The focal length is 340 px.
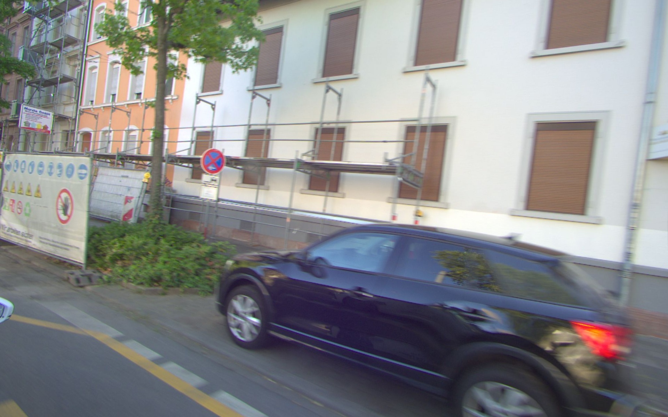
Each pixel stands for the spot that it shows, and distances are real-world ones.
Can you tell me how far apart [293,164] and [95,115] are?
1450 centimetres

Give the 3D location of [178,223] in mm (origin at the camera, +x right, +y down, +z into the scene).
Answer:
(-6051, 212, 13249)

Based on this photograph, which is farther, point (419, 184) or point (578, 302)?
point (419, 184)

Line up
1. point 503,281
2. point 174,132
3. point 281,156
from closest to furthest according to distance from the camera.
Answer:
1. point 503,281
2. point 281,156
3. point 174,132

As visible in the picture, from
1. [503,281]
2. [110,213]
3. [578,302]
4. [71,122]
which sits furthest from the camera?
[71,122]

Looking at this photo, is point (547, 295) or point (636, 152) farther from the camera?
point (636, 152)

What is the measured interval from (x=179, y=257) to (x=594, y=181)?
7.70m

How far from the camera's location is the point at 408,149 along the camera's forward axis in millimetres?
8517

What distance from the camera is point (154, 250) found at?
6.00 metres

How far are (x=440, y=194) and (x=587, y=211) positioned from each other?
2789mm

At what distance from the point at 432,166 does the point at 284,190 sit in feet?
15.2

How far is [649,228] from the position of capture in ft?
20.0

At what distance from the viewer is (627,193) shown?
6283 millimetres

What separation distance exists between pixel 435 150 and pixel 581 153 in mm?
2856

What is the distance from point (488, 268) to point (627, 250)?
5.47 meters

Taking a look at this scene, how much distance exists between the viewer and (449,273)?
3.43 metres

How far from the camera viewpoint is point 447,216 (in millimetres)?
7938

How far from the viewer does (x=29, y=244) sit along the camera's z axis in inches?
262

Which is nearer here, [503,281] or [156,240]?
[503,281]

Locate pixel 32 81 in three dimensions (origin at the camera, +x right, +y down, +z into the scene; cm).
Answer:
(-1755, -763, 1990)

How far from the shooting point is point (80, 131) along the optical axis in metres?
18.4

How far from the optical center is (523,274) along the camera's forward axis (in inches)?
96.8

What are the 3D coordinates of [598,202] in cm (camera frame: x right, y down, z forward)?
(495, -27, 647)
